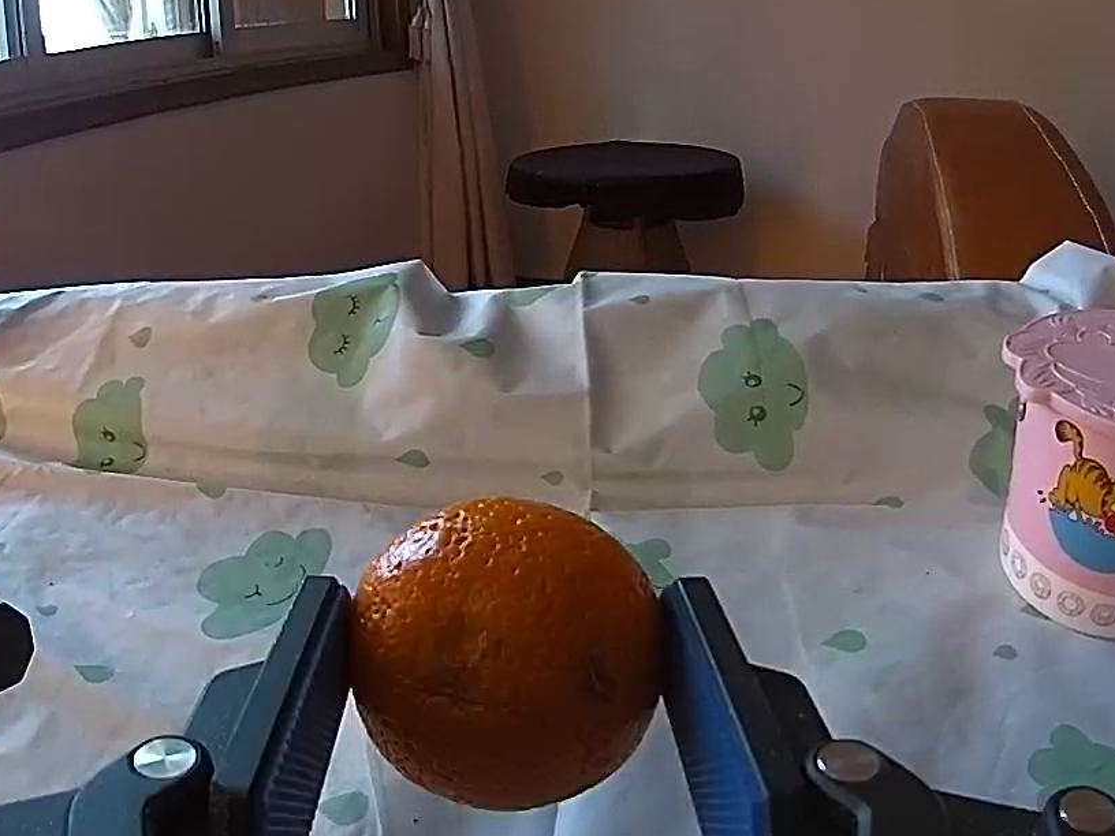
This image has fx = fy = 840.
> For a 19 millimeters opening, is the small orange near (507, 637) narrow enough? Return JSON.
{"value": false}
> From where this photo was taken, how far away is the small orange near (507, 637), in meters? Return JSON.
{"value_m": 0.102}
